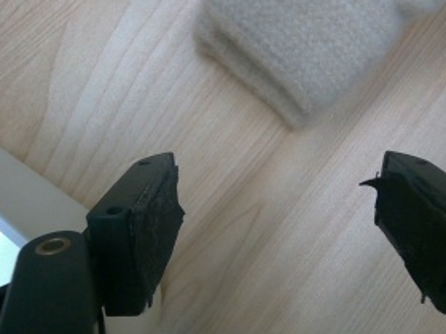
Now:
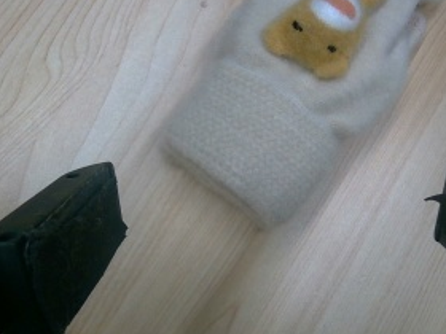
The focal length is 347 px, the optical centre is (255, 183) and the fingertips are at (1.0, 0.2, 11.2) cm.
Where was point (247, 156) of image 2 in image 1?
[288, 35]
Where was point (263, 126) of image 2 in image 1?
out of view
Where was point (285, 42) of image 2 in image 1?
out of view
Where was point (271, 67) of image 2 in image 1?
out of view
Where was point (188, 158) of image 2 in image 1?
[226, 33]
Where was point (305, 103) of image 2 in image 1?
out of view
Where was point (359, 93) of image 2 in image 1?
out of view
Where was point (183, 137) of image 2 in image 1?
[222, 7]
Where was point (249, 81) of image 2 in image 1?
out of view
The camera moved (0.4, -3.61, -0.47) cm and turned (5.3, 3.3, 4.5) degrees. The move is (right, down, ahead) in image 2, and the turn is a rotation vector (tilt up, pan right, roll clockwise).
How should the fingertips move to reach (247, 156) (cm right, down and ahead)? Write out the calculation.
Match in image 1: (288, 35)
Lens distortion: small
With the camera's turn undone = (288, 35) rotated by (-5.3, -3.3, -4.5) degrees = (257, 71)
Disparity in y = 71 - 156 = -85 px
Pixels from centre = 71 - 183 = -112 px
Depth = (focal length * move down - pixels from centre * move ahead) / disparity = (347 * (-3.61) - (-112) * (-0.47)) / (-85) = (-1252.67 - 52.64) / (-85) = -1305.31 / (-85) = 15.4 cm
Right of the camera = (x - centre x) * depth / focal length = (247 - 255) * 15.4 / 347 = -0.4 cm
Down from the camera = (y - centre y) * depth / focal length = (156 - 183) * 15.4 / 347 = -1.2 cm
From the fingertips = (right, down, depth) - fingertips = (-0.4, -1.2, 15.4) - (1.0, 0.2, 11.2) = (-1.4, -1.4, 4.2) cm
Is that point where the fingertips would close? no
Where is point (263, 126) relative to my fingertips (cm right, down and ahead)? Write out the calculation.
Match in image 1: out of view, so can't triangulate
Estimated depth ~ 15.3 cm
Right of the camera = (x - centre x) * depth / focal length = (263 - 255) * 15.3 / 347 = 0.4 cm
Down from the camera = (y - centre y) * depth / focal length = (126 - 183) * 15.3 / 347 = -2.5 cm
From the fingertips = (right, down, depth) - fingertips = (0.4, -2.5, 15.3) - (1.0, 0.2, 11.2) = (-0.6, -2.7, 4.1) cm
Is that point where the fingertips would close? no
